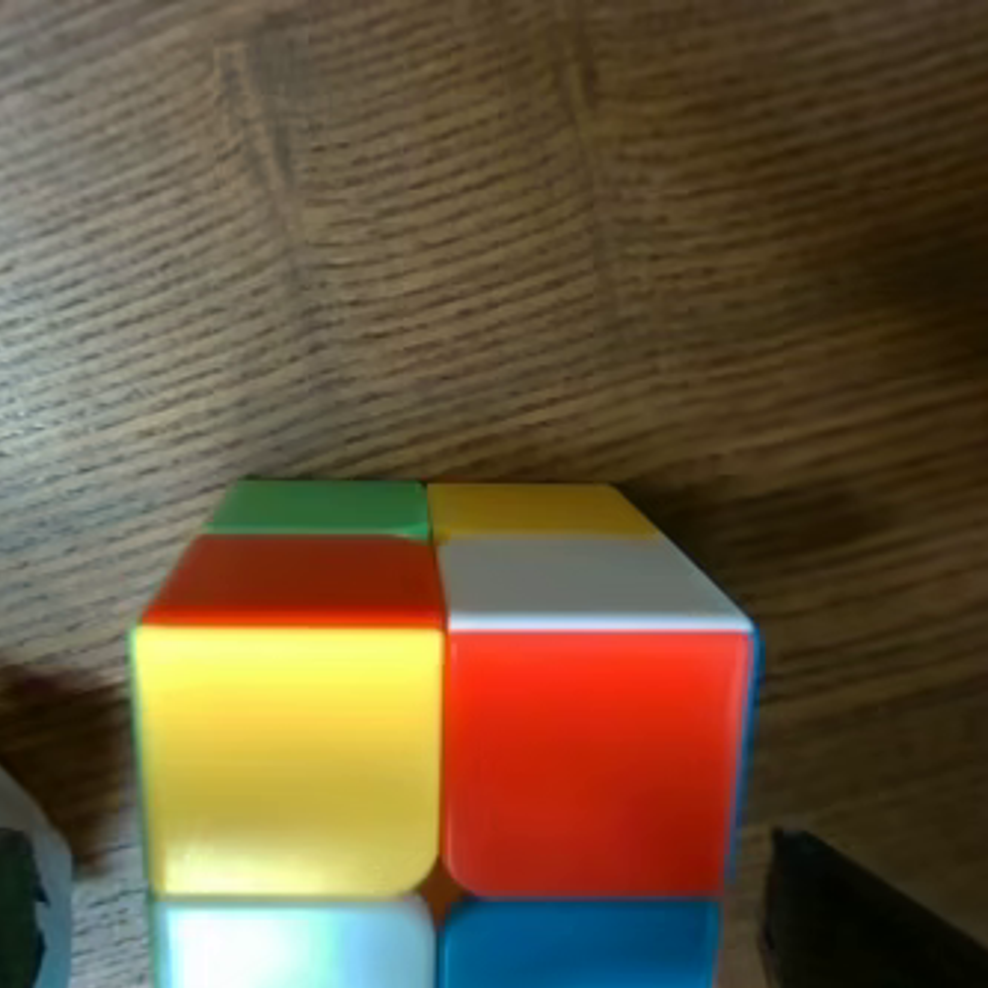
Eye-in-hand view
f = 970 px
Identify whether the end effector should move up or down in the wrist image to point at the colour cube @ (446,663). up
